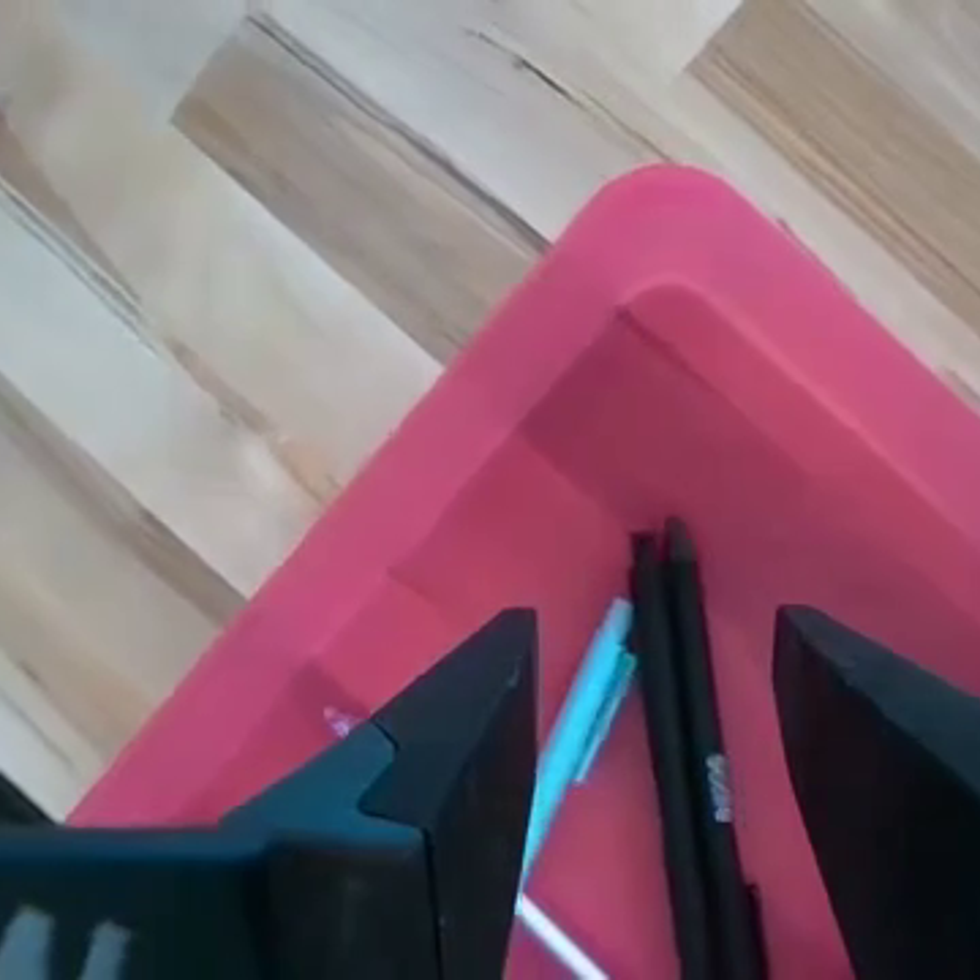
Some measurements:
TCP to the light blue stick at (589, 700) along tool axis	10.8 cm
